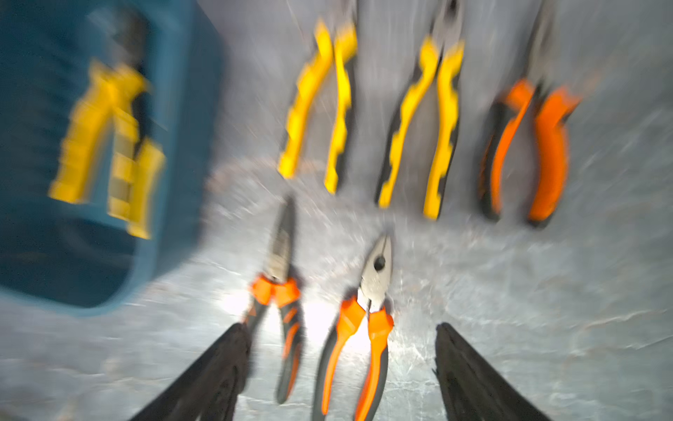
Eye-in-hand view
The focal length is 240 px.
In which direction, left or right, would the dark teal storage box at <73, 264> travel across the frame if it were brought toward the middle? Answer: Right
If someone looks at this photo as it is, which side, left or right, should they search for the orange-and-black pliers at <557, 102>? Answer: Right
